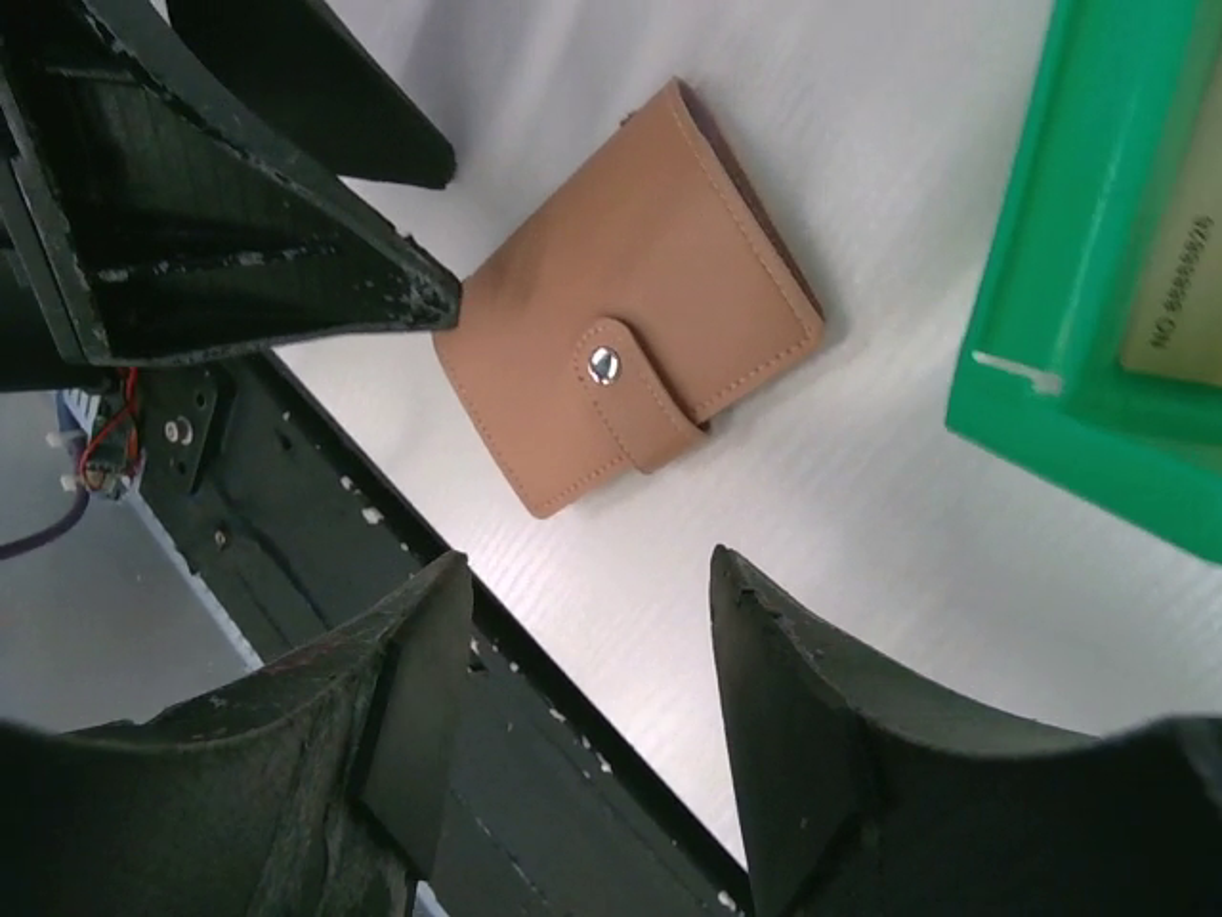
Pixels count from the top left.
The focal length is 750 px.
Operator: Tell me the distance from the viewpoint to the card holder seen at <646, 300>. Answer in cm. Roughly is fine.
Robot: 19 cm
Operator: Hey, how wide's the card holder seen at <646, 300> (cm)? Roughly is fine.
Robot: 8 cm
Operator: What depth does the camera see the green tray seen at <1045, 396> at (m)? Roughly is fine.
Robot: 0.12 m
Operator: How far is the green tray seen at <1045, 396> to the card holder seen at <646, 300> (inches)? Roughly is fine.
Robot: 4 in
